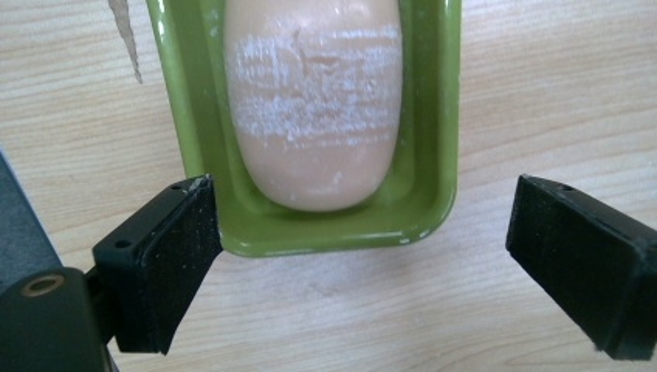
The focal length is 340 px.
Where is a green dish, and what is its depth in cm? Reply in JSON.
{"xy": [434, 140], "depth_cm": 11.6}
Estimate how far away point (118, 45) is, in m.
0.134
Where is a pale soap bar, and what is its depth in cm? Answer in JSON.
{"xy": [313, 99], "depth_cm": 10.5}
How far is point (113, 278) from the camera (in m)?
0.062
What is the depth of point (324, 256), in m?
0.163
